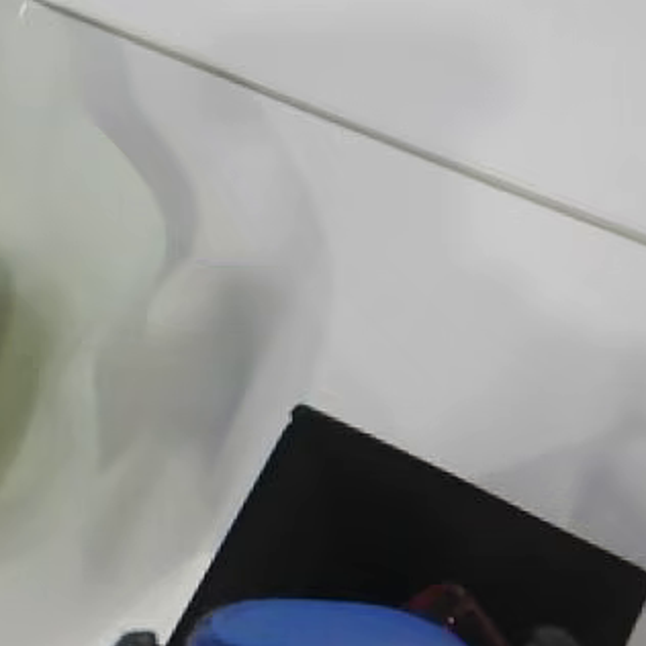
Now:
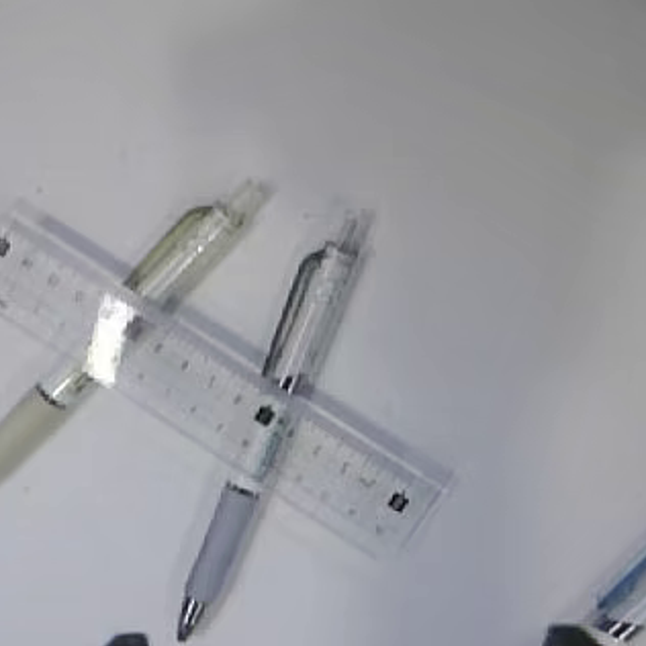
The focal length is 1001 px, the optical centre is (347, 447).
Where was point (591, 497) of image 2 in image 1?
out of view
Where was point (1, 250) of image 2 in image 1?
out of view
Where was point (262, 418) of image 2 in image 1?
out of view
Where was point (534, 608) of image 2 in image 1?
out of view
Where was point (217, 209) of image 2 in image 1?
out of view
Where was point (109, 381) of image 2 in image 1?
out of view
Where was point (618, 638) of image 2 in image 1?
out of view
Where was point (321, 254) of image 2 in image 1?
out of view
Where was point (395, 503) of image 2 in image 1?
out of view
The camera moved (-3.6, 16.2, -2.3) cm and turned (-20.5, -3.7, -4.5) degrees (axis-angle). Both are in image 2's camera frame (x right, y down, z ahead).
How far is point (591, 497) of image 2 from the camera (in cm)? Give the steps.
In image 1: out of view, so can't triangulate
Estimated depth ≈ 31.5 cm
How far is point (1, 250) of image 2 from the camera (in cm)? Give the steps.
In image 1: out of view, so can't triangulate
Estimated depth ≈ 32.0 cm
